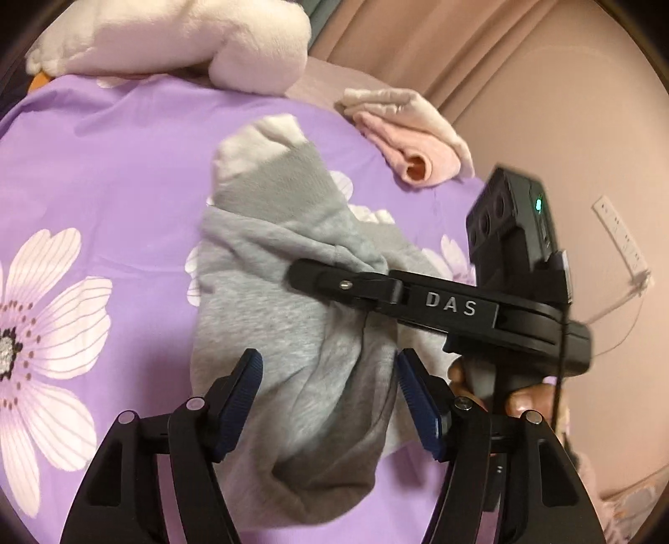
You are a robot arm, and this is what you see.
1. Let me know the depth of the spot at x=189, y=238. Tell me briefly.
Close to 21.0 cm.
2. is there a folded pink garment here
yes
